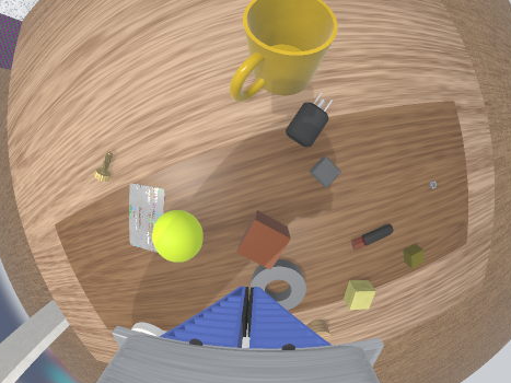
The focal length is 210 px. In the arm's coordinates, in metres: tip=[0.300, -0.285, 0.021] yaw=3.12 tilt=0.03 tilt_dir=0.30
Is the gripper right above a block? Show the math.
Block: pixel (264, 240)
Where the gripper would land: (257, 244)
Error right in the image ≈ 0.006 m
Error up in the image ≈ 0.005 m
Image right, in the arm's axes = (cos(yaw), sin(yaw)) = (cos(3.12), sin(3.12)) = (-1.000, 0.022)
Image up, in the arm's axes = (-sin(yaw), cos(yaw)) = (-0.022, -1.000)
Move = error right × image right + error up × image up = 0.006 × (-1.000, 0.022) + 0.005 × (-0.022, -1.000) = (-0.006, -0.005) m
Target = tip + move = (0.300, -0.285) + (-0.006, -0.005) = (0.294, -0.290) m
Distance to move = √((-0.006)² + (-0.005)²) = 0.008 m
Lined up (within 0.02 m)? 0.008 < 0.02, so yes
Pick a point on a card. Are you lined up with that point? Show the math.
Card: pixel (144, 213)
Where the gripper would land: (257, 244)
Error right in the image ≈ -0.146 m
Error up in the image ≈ 0.016 m
Image right, in the arm's axes = (cos(yaw), sin(yaw)) = (cos(3.12), sin(3.12)) = (-1.000, 0.022)
Image up, in the arm's axes = (-sin(yaw), cos(yaw)) = (-0.022, -1.000)
Move = error right × image right + error up × image up = -0.146 × (-1.000, 0.022) + 0.016 × (-0.022, -1.000) = (0.146, -0.019) m
Target = tip + move = (0.300, -0.285) + (0.146, -0.019) = (0.446, -0.304) m
Distance to move = √(0.146² + (-0.019)²) = 0.147 m
Lined up (within 0.02 m)? 0.147 ≥ 0.02, so no
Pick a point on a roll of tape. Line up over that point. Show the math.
Roll of tape: pixel (286, 274)
Where the gripper would land: (257, 244)
Error right in the image ≈ 0.032 m
Error up in the image ≈ -0.043 m
Image right, in the arm's axes = (cos(yaw), sin(yaw)) = (cos(3.12), sin(3.12)) = (-1.000, 0.022)
Image up, in the arm's axes = (-sin(yaw), cos(yaw)) = (-0.022, -1.000)
Move = error right × image right + error up × image up = 0.032 × (-1.000, 0.022) + (-0.043) × (-0.022, -1.000) = (-0.031, 0.044) m
Target = tip + move = (0.300, -0.285) + (-0.031, 0.044) = (0.269, -0.241) m
Distance to move = √((-0.031)² + 0.044²) = 0.054 m
Already lined up (within 0.02 m)? 0.054 ≥ 0.02, so no
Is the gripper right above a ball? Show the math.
Ball: pixel (177, 235)
Where the gripper would land: (257, 244)
Error right in the image ≈ -0.076 m
Error up in the image ≈ 0.010 m
Image right, in the arm's axes = (cos(yaw), sin(yaw)) = (cos(3.12), sin(3.12)) = (-1.000, 0.022)
Image up, in the arm's axes = (-sin(yaw), cos(yaw)) = (-0.022, -1.000)
Move = error right × image right + error up × image up = -0.076 × (-1.000, 0.022) + 0.010 × (-0.022, -1.000) = (0.076, -0.012) m
Target = tip + move = (0.300, -0.285) + (0.076, -0.012) = (0.376, -0.297) m
Distance to move = √(0.076² + (-0.012)²) = 0.077 m
Lined up (within 0.02 m)? 0.077 ≥ 0.02, so no
